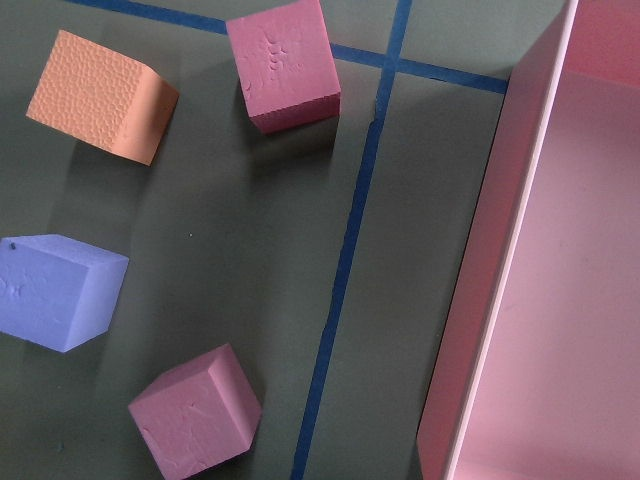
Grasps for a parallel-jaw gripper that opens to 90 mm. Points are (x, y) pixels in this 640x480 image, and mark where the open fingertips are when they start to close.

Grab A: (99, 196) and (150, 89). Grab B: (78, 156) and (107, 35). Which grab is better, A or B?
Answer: B

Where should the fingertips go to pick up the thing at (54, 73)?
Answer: [[103, 161], [115, 42]]

